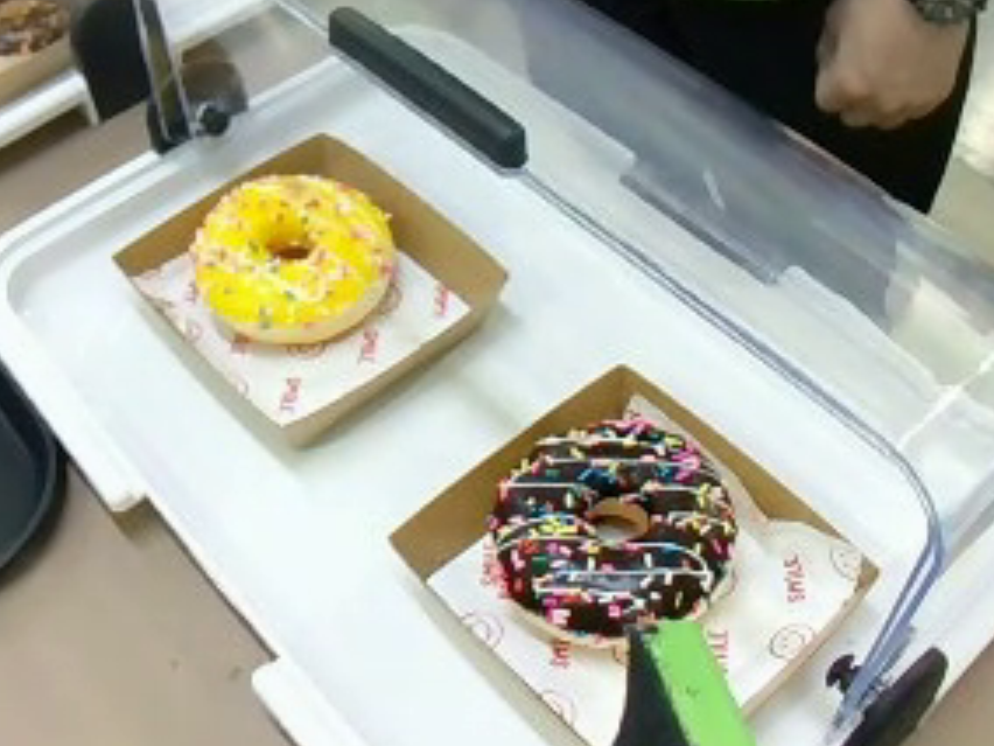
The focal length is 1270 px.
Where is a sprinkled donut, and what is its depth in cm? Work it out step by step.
Location: (617, 520)
Edge pixels: (498, 564), (730, 495)
Apparent size = √((730 - 498)² + (564 - 495)²) = 242 px
Actual size ≈ 9.1 cm
Distance from the camera = focal length × actual size / apparent size = 1270 × 9.1 / 242 = 47.8 cm
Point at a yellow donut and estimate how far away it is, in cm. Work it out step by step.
Location: (288, 250)
Edge pixels: (194, 260), (393, 260)
Apparent size = 393 - 194 = 199 px
Actual size ≈ 9.1 cm
Distance from the camera = focal length × actual size / apparent size = 1270 × 9.1 / 199 = 58.1 cm
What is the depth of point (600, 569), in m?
0.450
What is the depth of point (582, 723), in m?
0.428
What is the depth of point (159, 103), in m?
0.629
